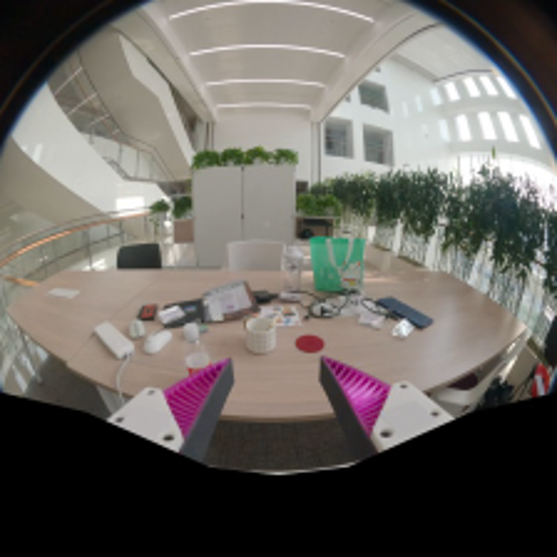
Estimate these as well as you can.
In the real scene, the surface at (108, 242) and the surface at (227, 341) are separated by 4.93 metres, point to point.
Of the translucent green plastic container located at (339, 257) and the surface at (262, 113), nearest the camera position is the translucent green plastic container located at (339, 257).
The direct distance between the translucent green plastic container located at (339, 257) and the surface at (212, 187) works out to 2.65 metres.
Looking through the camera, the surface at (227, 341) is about 0.63 metres away.
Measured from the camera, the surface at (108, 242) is 3.71 metres away.
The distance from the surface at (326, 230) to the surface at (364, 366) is 3.24 metres.
